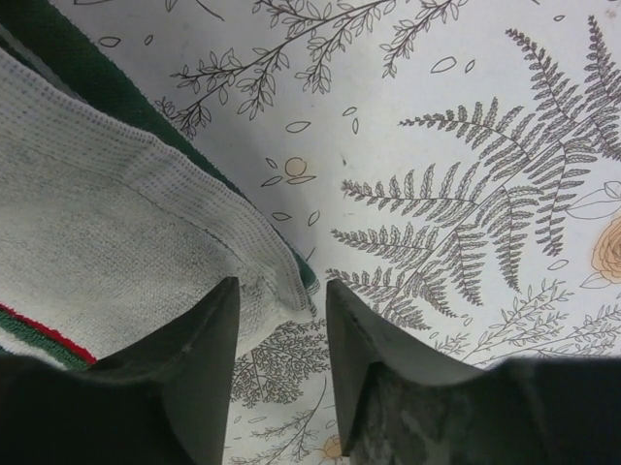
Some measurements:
viewer distance to the spot at pixel <274, 196>	0.151 m
real distance the spot at pixel <464, 19> to the spot at pixel <274, 196>	0.084 m
camera range to the spot at pixel <261, 105>	0.136 m
